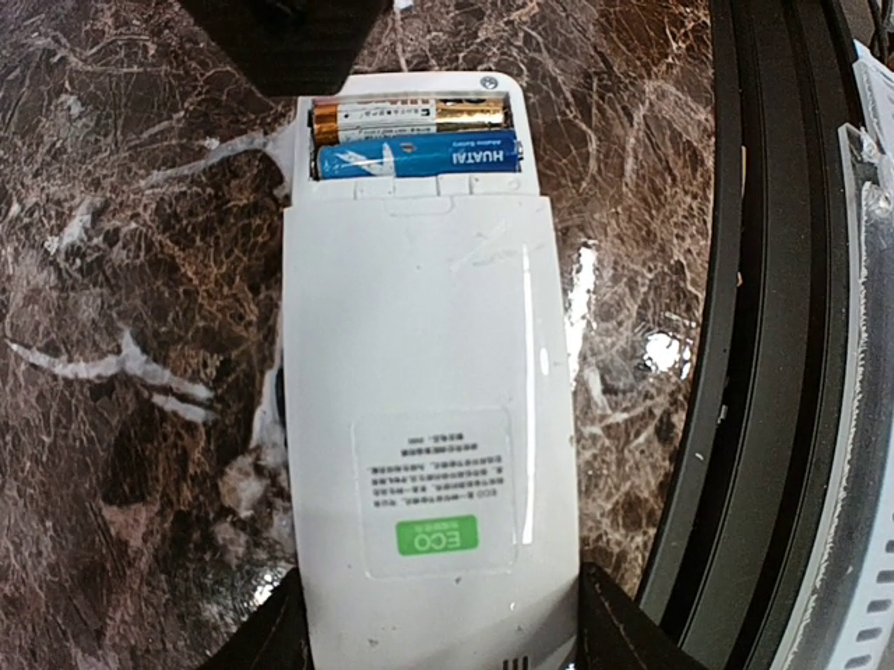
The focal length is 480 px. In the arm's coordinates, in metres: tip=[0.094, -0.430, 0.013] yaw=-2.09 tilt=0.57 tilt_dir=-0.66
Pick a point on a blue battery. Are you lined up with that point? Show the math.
Blue battery: at (433, 154)
Spot straight below the gripper: (446, 590)
Gap right in the image ≈ -0.002 m
Gap up in the image ≈ 0.092 m
Image right, in the arm's axes = (cos(yaw), sin(yaw)) = (cos(-2.09), sin(-2.09)) = (-0.496, -0.868)
Image up, in the arm's axes = (-sin(yaw), cos(yaw)) = (0.868, -0.496)
Move = gap right · image right + gap up · image up = -0.002 · (-0.496, -0.868) + 0.092 · (0.868, -0.496) = (0.081, -0.044) m
Goal = tip + move = (0.094, -0.430) + (0.081, -0.044) = (0.175, -0.474) m
Distance to move = √(0.081² + (-0.044)²) = 0.092 m
Lined up (within 0.02 m)? 0.092 ≥ 0.02, so no
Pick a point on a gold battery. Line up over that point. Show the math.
Gold battery: at (340, 122)
Spot straight below the gripper: (446, 590)
Gap right in the image ≈ -0.022 m
Gap up in the image ≈ 0.101 m
Image right, in the arm's axes = (cos(yaw), sin(yaw)) = (cos(-2.09), sin(-2.09)) = (-0.496, -0.868)
Image up, in the arm's axes = (-sin(yaw), cos(yaw)) = (0.868, -0.496)
Move = gap right · image right + gap up · image up = -0.022 · (-0.496, -0.868) + 0.101 · (0.868, -0.496) = (0.099, -0.031) m
Goal = tip + move = (0.094, -0.430) + (0.099, -0.031) = (0.193, -0.461) m
Distance to move = √(0.099² + (-0.031)²) = 0.104 m
Already lined up (within 0.02 m)? 0.104 ≥ 0.02, so no
